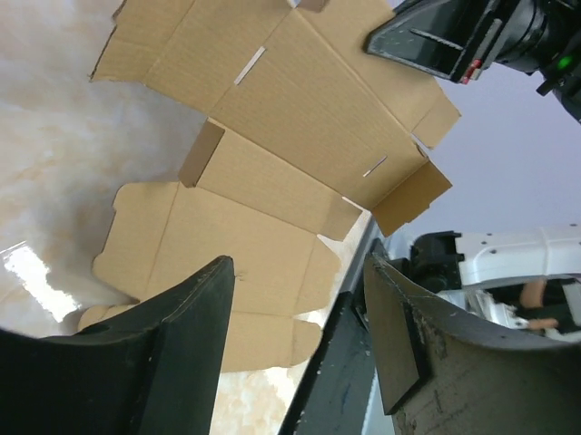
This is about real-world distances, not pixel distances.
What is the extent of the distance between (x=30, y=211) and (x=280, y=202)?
0.598ft

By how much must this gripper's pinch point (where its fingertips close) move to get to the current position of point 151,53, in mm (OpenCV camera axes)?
(-77, -106, 35)

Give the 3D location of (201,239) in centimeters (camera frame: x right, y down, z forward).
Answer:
(-7.3, 1.7, 28.0)

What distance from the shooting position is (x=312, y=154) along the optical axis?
309mm

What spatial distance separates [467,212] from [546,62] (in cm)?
52.8

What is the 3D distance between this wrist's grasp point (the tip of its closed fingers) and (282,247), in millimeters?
187

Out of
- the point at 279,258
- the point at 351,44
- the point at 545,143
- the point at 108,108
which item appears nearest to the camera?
the point at 351,44

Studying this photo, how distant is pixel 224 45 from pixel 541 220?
80.6cm

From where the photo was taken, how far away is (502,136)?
2.343 ft

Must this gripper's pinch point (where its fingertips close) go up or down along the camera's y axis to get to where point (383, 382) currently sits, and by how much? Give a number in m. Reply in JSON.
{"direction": "down", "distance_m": 0.034}

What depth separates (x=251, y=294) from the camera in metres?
0.32

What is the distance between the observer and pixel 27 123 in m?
0.23

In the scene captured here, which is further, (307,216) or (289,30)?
(307,216)

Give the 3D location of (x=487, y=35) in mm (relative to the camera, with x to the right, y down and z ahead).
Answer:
(144, -137, 263)

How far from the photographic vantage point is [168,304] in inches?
3.62

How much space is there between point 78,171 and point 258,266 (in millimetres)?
159

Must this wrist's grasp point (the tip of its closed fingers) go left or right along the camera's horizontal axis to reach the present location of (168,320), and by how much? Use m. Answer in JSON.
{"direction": "left", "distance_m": 0.030}

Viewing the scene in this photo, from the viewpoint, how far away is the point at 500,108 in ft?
2.27

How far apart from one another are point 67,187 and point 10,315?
0.283 ft

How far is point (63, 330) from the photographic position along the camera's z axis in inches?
8.35

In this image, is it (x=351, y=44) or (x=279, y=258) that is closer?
(x=351, y=44)

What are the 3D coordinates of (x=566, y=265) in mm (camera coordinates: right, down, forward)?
(355, 63, 458)

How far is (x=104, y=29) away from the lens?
0.29 m

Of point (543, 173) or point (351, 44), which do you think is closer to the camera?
point (351, 44)

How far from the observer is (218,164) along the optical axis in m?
0.27

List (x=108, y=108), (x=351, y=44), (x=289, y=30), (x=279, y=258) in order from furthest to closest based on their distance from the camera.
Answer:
(x=279, y=258)
(x=108, y=108)
(x=351, y=44)
(x=289, y=30)

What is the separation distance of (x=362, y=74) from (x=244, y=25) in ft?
0.34
